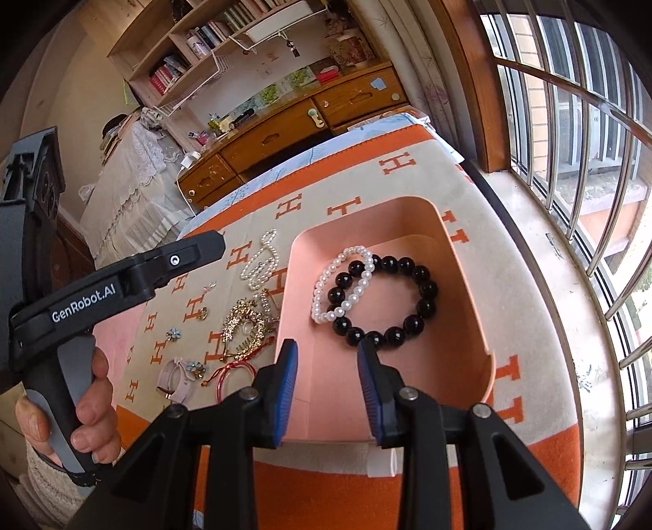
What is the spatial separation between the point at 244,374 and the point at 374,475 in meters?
0.164

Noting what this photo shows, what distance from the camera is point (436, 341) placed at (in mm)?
156

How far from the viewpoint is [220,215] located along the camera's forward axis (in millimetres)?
515

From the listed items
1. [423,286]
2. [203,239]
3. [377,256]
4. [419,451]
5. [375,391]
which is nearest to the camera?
[419,451]

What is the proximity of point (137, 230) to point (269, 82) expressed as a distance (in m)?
1.218

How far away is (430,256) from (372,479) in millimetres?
177

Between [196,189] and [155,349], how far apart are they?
104.6cm

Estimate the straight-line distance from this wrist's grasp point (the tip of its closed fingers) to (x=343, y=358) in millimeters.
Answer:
63

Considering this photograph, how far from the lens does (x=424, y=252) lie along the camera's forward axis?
20.4 cm

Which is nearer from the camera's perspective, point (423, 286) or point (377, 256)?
point (423, 286)

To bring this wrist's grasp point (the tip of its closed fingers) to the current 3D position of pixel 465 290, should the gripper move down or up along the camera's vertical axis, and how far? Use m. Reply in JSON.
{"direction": "up", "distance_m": 0.031}

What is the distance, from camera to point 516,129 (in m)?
0.499

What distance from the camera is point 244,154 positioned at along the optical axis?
985 millimetres

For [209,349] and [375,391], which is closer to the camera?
[375,391]

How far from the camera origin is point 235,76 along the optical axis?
40.71 inches

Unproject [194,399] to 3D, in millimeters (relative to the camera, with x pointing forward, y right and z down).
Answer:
(238, -155, 139)

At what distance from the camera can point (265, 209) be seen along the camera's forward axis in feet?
1.338

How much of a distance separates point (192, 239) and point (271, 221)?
253 mm

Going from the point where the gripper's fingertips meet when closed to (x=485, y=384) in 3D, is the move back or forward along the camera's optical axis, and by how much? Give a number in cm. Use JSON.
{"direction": "back", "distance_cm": 3.7}

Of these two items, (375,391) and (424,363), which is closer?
(375,391)

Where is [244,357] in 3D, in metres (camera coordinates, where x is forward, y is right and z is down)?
(0.233, -0.083, 0.077)

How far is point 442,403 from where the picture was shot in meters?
0.132

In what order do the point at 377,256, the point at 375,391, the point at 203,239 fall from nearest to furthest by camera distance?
1. the point at 375,391
2. the point at 203,239
3. the point at 377,256

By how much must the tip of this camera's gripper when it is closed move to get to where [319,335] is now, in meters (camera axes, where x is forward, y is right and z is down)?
(0.079, -0.008, 0.010)

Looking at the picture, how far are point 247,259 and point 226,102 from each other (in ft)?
4.774

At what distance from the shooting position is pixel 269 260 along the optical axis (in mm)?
308

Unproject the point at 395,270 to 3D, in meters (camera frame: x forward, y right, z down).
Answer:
(0.202, 0.057, -0.008)
